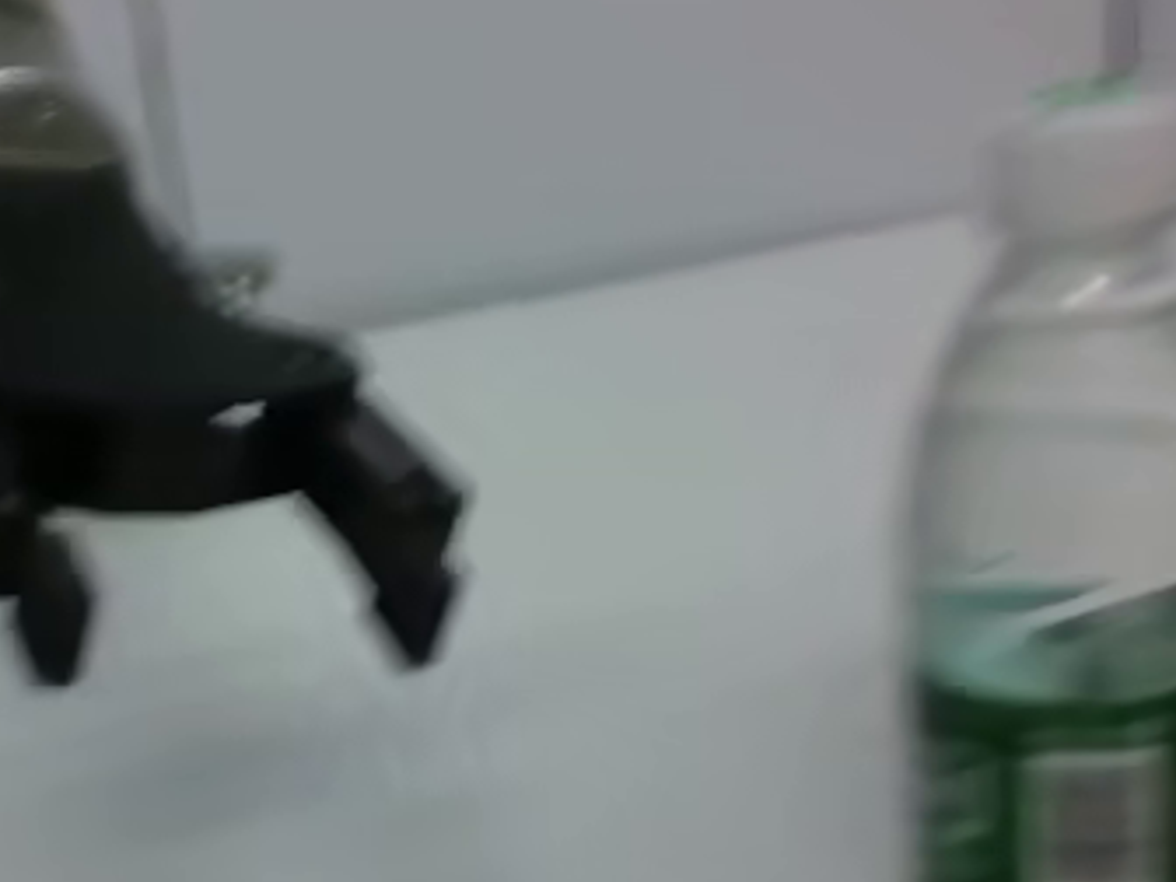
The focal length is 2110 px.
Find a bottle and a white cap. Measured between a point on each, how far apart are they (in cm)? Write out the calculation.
Bottle: pixel (1083, 516), depth: about 36.3 cm
White cap: pixel (1100, 159), depth: about 34.3 cm
Offset across the image: about 5.7 cm
Depth offset = 36.3 - 34.3 = 2.0 cm
Total distance = sqrt(offset across the image^2 + depth offset^2) = sqrt(5.7^2 + 2.0^2) = 6.0 cm
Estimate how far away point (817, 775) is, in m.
0.52
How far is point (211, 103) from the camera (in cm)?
85.8
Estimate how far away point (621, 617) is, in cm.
61.0
